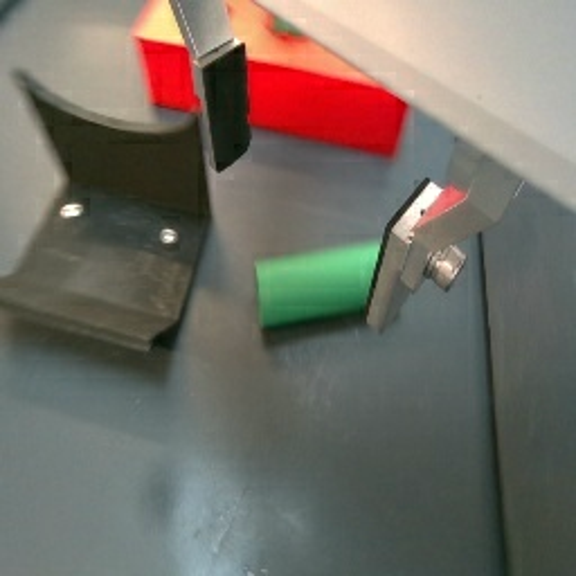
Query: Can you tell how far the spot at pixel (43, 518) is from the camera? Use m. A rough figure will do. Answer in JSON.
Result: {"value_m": 0.19}
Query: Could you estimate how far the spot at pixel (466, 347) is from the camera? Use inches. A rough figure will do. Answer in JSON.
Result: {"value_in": 9}
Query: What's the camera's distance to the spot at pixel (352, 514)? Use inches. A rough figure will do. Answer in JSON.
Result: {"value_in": 8}
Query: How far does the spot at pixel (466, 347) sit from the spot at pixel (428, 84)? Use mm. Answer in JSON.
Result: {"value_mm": 210}
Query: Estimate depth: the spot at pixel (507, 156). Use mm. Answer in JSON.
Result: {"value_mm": 62}
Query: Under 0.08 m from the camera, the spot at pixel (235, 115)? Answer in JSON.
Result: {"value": false}
